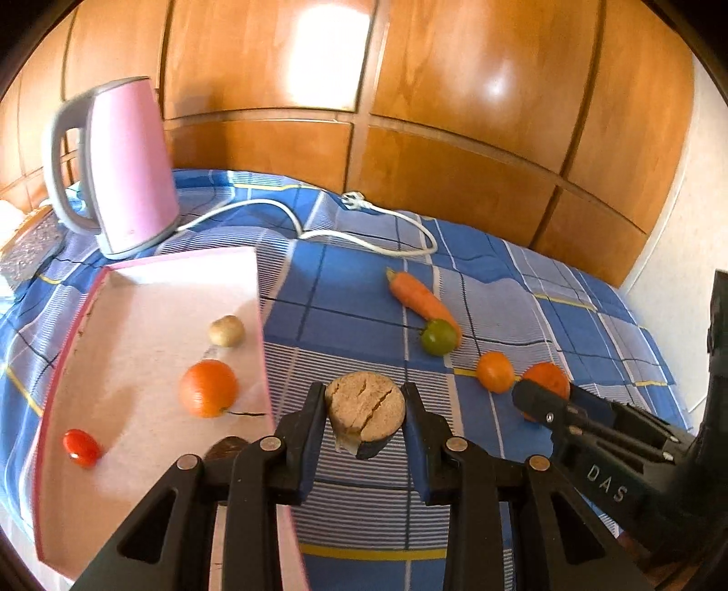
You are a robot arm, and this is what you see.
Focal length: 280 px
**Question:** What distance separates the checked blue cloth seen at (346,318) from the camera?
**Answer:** 26.4 centimeters, roughly.

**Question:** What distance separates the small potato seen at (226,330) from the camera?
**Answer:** 19.8 centimeters, roughly.

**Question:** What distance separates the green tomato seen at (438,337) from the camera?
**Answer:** 23.8 centimeters, roughly.

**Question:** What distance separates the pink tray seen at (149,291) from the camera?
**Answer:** 23.3 centimeters, roughly.

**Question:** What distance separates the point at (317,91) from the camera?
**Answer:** 32.9 centimeters, roughly.

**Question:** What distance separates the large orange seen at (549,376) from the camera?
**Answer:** 14.4 centimeters, roughly.

